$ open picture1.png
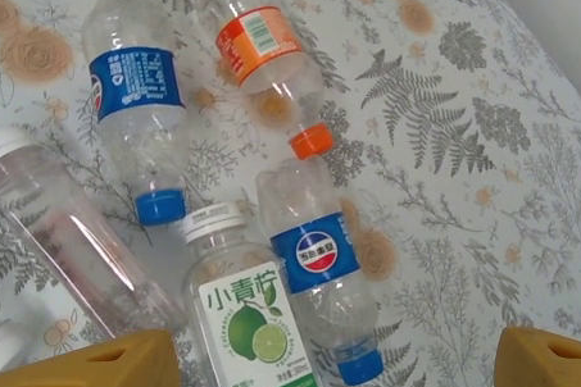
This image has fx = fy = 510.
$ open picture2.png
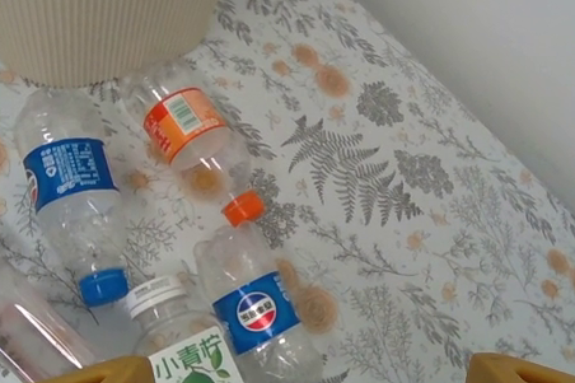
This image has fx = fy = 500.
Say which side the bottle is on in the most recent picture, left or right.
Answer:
Left
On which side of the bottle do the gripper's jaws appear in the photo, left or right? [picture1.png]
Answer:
Right
